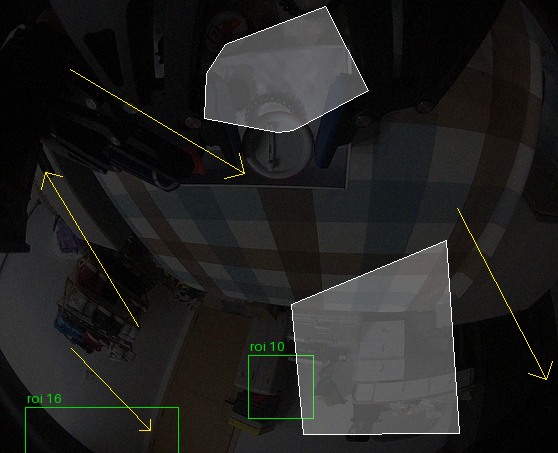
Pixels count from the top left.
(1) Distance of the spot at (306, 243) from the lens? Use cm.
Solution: Roughly 30.0 centimeters.
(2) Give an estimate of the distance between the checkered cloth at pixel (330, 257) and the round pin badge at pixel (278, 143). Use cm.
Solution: Best guess: 23.2 centimeters.
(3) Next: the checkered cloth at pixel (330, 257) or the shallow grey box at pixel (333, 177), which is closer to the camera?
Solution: The nearer one is the shallow grey box.
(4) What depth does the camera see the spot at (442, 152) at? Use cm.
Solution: Estimated at 15.7 centimeters.
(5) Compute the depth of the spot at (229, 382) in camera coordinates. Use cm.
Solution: About 153.4 centimeters.
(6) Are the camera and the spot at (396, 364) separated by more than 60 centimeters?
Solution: Yes
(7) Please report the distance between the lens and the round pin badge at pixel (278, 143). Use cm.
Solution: I'd say 11.7 centimeters.
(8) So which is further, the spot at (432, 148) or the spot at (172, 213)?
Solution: I think the spot at (172, 213).
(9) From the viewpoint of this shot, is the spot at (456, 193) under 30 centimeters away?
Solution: Yes
